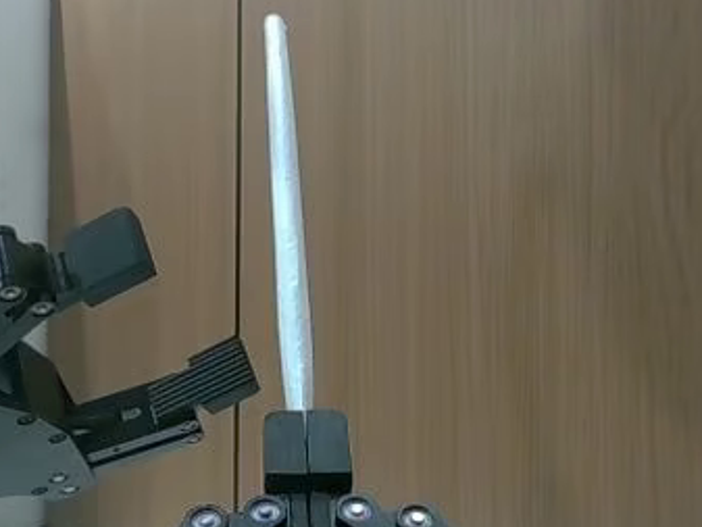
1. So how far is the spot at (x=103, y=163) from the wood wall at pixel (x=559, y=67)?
485 millimeters.
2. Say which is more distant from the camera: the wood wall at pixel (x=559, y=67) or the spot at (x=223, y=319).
The spot at (x=223, y=319).
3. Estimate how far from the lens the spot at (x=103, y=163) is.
767 millimeters.
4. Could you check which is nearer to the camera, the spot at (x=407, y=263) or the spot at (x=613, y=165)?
The spot at (x=613, y=165).
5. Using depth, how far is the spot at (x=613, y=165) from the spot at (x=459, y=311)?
118 millimeters.
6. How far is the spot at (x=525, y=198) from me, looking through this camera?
438 millimeters.
